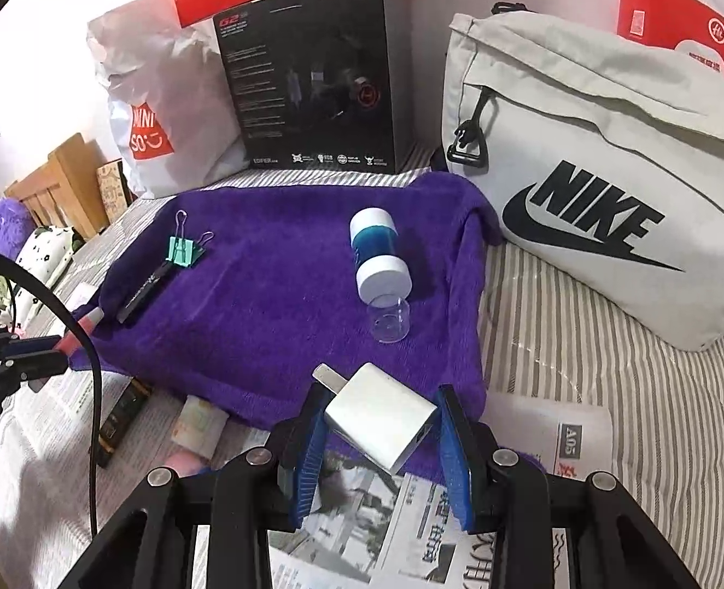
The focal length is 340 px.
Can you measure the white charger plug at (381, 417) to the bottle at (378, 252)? It's about 14.2 centimeters.
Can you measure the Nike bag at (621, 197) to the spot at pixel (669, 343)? It's about 12.5 centimeters.
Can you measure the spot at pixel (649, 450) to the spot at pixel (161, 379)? It's about 31.3 centimeters.
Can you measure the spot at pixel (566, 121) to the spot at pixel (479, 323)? It's about 15.9 centimeters.
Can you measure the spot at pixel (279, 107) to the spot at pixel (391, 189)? It's about 19.7 centimeters.
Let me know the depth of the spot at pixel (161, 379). The camera is 18.2 centimeters from the spot at pixel (161, 379).
